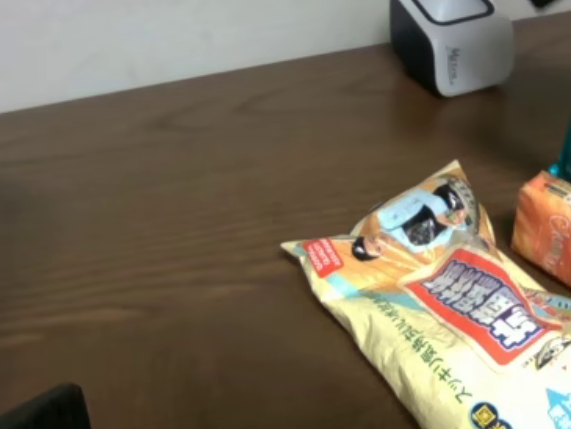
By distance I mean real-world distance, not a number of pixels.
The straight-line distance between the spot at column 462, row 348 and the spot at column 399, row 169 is twenty-one centimetres.
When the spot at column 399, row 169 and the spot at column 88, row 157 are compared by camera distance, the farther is the spot at column 88, row 157.
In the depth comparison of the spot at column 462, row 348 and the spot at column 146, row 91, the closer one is the spot at column 462, row 348.
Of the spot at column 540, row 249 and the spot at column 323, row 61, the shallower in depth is the spot at column 540, row 249.
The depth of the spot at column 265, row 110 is fifty-one centimetres.
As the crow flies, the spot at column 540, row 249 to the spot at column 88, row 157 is thirty-nine centimetres.
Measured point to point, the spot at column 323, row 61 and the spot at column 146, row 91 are twenty centimetres apart.
